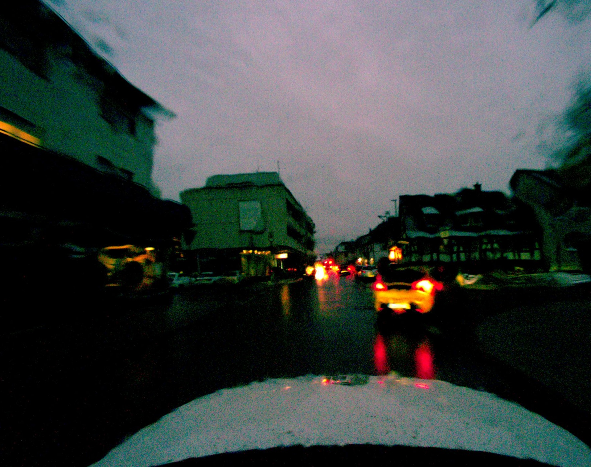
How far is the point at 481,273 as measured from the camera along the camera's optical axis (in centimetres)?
2353

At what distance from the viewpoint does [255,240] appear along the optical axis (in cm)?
3757

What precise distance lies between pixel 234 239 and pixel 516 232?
99.8 feet

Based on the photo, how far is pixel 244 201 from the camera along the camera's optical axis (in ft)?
125

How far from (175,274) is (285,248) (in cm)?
2251

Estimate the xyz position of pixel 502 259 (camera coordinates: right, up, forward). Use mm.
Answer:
(18305, -2141, 24003)

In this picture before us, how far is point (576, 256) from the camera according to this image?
71.7 feet

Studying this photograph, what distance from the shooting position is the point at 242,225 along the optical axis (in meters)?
38.0

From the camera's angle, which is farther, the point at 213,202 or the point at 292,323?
the point at 213,202

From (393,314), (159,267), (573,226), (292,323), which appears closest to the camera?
(393,314)

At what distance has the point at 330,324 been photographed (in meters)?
7.44

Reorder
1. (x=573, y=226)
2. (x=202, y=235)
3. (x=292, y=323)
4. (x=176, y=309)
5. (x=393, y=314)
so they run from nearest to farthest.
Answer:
(x=393, y=314) → (x=292, y=323) → (x=176, y=309) → (x=573, y=226) → (x=202, y=235)

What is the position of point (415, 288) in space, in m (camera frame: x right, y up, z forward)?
(2.98, -1.36, 7.01)

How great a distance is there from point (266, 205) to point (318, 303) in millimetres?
27328

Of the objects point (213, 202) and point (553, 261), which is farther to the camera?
point (213, 202)

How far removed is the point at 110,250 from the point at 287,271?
3461 centimetres

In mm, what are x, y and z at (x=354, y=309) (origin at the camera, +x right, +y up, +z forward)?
(1981, -2523, 9755)

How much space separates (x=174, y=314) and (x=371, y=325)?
276 inches

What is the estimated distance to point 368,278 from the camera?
26.0 m

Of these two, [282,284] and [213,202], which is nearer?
[282,284]

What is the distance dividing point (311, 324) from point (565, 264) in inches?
1053

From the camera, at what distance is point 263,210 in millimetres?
37846

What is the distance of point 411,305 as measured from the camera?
22.9ft
